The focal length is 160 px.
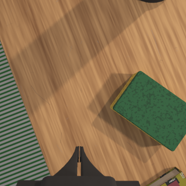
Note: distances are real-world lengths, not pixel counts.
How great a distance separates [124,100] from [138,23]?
0.127 m

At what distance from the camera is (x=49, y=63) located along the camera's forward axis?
0.241m

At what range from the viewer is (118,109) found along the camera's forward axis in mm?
214

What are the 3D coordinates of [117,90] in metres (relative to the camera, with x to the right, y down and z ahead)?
(0.038, -0.003, 0.245)

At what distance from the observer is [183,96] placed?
9.84 inches

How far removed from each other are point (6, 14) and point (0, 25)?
2.0cm

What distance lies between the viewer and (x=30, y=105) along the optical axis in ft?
0.779

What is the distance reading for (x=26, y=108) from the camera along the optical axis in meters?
0.237

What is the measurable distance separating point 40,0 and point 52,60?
97 millimetres

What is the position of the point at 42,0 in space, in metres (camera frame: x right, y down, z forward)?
(-0.080, -0.147, 0.244)

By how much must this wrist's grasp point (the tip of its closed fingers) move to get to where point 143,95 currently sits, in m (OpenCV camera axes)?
(0.083, -0.055, 0.052)

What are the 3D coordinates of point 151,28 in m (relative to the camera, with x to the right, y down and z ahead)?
(0.092, -0.101, 0.251)

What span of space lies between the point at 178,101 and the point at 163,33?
0.359 ft

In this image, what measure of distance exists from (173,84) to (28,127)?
3.131ft

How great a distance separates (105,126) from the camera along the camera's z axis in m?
0.242

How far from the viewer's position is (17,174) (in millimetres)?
984

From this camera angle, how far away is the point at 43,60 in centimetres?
24.1

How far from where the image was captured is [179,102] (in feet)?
0.717

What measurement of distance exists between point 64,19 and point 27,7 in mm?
63
